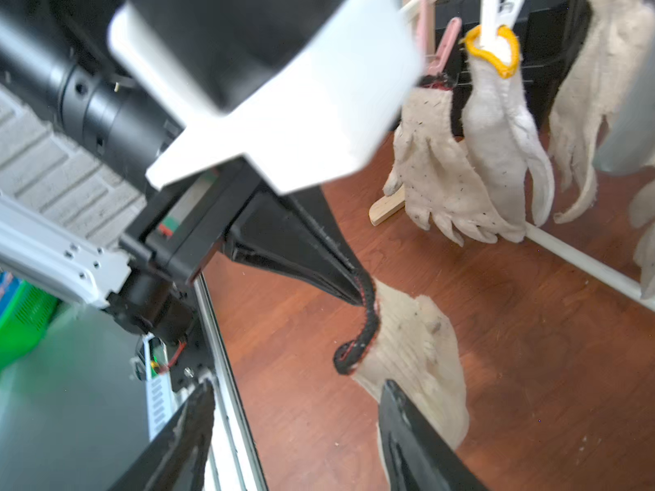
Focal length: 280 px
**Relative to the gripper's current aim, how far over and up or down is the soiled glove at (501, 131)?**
Move the gripper 18.2 cm to the right and 5.9 cm up.

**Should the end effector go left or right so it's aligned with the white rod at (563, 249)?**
My answer: right.

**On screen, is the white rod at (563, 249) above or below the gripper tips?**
The white rod at (563, 249) appears above the gripper tips in the camera image.

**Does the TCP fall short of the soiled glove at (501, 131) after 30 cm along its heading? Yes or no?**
no

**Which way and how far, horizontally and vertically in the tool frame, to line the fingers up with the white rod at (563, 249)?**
The in-plane displacement from the gripper axis to the white rod at (563, 249) amounts to 27.8 cm to the right and 4.9 cm down.

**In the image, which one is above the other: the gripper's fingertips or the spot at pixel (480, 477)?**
The gripper's fingertips appear above the spot at pixel (480, 477) in the image.

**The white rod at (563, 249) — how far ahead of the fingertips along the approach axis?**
About 19.4 cm.

